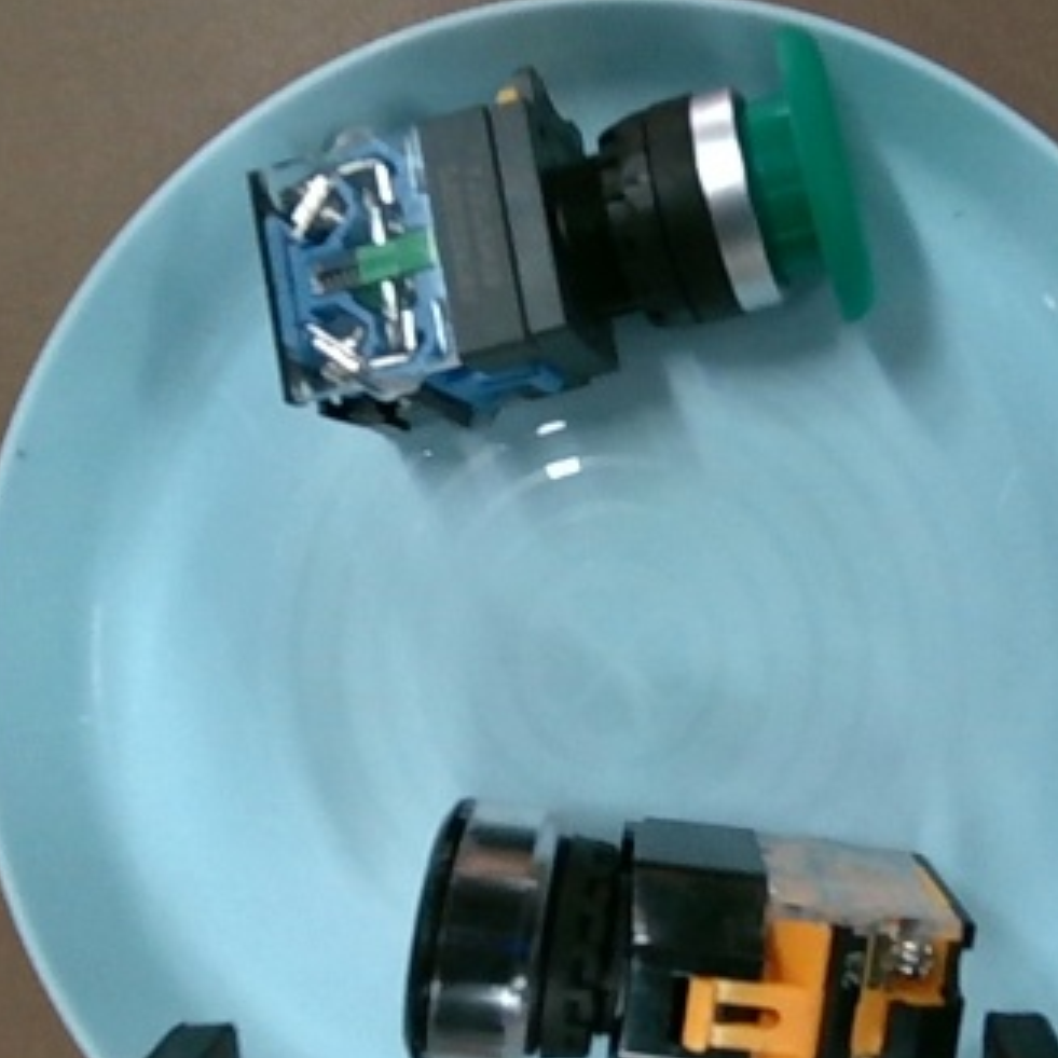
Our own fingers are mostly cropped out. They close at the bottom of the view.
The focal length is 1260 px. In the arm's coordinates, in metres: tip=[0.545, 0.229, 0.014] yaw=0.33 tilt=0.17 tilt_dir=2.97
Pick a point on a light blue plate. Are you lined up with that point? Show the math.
Light blue plate: at (926, 574)
Where the gripper would land: (617, 1044)
Error right in the picture: about 0.042 m
Error up in the picture: about 0.061 m
Picture right, in the arm's axes = (cos(yaw), sin(yaw)) = (cos(0.33), sin(0.33)) = (0.946, 0.324)
Picture up, in the arm's axes = (-sin(yaw), cos(yaw)) = (-0.324, 0.946)
Move = error right * picture right + error up * picture up = 0.042 * (0.946, 0.324) + 0.061 * (-0.324, 0.946) = (0.020, 0.071) m
New position = tip + move = (0.545, 0.229) + (0.020, 0.071) = (0.565, 0.300) m
Length of the move = sqrt(0.020^2 + 0.071^2) = 0.074 m
Lined up (within 0.02 m)? 0.074 >= 0.02, so no
